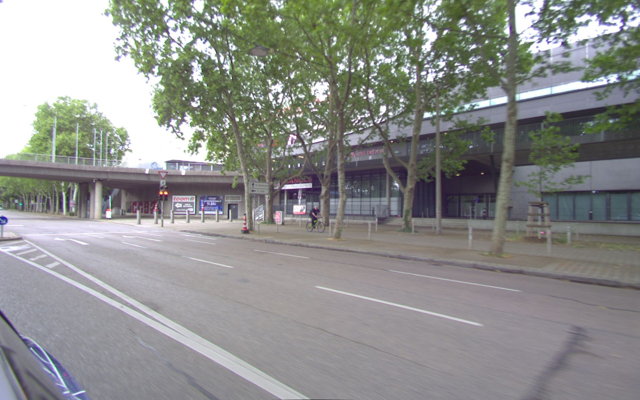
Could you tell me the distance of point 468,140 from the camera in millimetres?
24803

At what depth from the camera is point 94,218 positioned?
4394 centimetres

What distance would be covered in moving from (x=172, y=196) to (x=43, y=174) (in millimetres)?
14956

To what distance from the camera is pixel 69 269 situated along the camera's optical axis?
8520 millimetres

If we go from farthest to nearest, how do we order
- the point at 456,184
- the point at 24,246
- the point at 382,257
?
the point at 456,184 > the point at 24,246 > the point at 382,257

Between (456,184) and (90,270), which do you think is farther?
(456,184)

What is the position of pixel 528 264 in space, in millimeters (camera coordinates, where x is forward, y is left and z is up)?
(10347, -6652, -1970)

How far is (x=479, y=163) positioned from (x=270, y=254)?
860 inches

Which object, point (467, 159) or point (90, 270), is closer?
point (90, 270)

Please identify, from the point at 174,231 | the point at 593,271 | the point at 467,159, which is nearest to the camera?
the point at 593,271

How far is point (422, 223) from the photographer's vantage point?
28.9m

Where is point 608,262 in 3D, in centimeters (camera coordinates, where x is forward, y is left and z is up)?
(1086, -957, -202)

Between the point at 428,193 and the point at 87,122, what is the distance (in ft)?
197

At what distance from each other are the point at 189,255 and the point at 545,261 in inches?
475

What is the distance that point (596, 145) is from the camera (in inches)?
797

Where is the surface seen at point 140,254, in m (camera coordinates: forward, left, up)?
(12.10, 6.34, -1.96)

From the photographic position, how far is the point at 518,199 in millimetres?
33087

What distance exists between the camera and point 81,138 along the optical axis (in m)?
56.3

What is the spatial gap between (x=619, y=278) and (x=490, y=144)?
16.9 metres

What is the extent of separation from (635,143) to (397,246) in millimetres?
16471

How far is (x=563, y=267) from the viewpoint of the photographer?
32.4 feet

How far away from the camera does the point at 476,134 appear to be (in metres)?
24.5

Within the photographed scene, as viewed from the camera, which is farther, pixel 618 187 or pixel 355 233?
pixel 618 187
